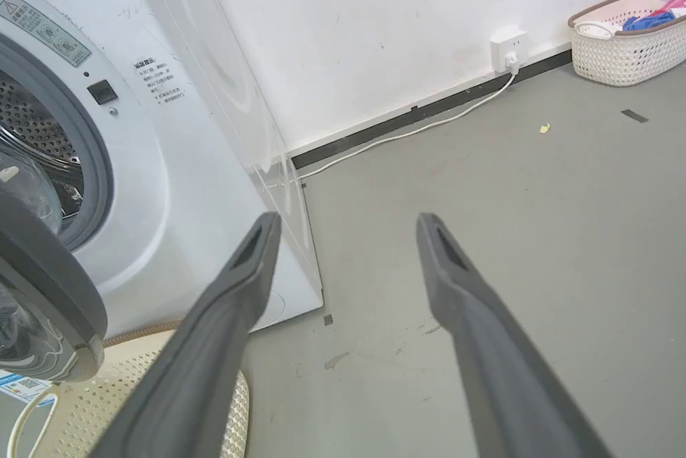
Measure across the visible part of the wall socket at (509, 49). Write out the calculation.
Physical span: about 10.5 cm
Endpoints: (491, 49), (528, 49)
Apparent span = 528 - 491 = 37 px
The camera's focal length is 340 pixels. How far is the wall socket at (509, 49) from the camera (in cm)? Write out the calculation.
Distance = focal length * physical span / apparent span = 340 * 10.5 / 37 = 96.5 cm
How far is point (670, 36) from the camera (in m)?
0.775
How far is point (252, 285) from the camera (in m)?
0.083
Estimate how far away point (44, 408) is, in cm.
65.5
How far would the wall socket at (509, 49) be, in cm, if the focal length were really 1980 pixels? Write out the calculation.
Distance = focal length * physical span / apparent span = 1980 * 10.5 / 37 = 561.9 cm
